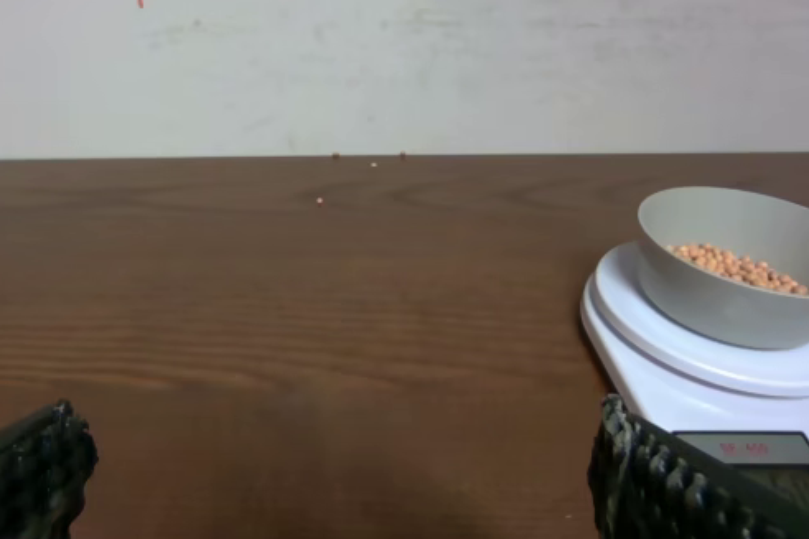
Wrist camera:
which way to nudge the arm for the bowl located at (753, 224), left or right
A. right B. left
A.

The white scale located at (766, 407) sits on which side of the fingers, left or right?
A. right B. left
A.

After a 21 centimeters push forward along its pointing axis, is the end effector still shy of the white scale located at (766, 407)?
A. No B. Yes
A.

The bowl located at (753, 224) — how far ahead of the fingertips along the approach axis?
A. 36.6 centimeters B. 54.7 centimeters C. 16.3 centimeters D. 24.4 centimeters
D.

